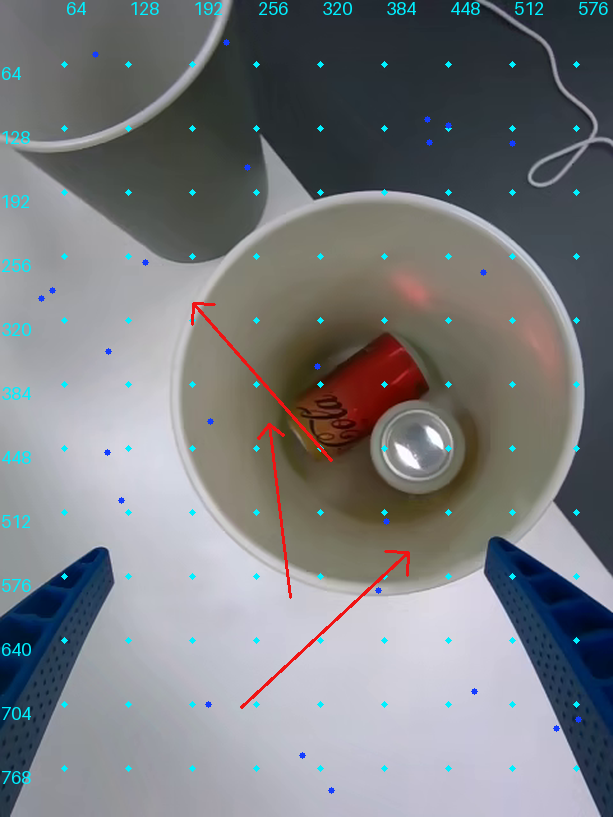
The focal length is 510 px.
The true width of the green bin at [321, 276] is 20 cm.
